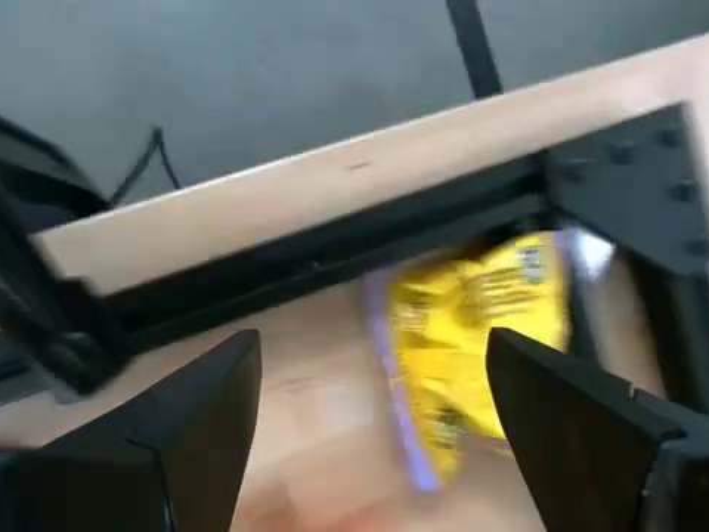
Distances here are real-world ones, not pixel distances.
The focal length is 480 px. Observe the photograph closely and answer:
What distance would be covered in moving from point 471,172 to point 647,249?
67 mm

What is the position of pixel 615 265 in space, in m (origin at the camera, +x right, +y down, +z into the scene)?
(0.099, 0.000, 0.185)

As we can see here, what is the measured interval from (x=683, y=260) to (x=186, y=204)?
174mm

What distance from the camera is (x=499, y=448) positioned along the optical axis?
0.180 m

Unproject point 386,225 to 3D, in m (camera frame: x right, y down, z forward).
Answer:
(0.010, -0.013, 0.153)

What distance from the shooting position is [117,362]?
0.421ft

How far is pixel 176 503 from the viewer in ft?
0.202

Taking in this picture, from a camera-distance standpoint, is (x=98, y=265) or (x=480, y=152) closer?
(x=98, y=265)

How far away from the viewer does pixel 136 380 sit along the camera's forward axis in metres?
0.151

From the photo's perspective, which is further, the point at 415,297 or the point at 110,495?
the point at 415,297

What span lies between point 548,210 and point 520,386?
0.092 m

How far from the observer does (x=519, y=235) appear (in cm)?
16.3

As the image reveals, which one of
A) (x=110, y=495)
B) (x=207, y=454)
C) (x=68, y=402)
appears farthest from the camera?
(x=68, y=402)

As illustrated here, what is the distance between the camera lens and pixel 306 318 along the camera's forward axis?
164mm

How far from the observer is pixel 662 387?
192 millimetres

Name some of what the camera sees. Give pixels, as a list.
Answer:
- yellow candy [482, 348]

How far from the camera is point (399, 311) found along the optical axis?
0.168 meters

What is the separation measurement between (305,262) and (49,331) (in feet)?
0.230
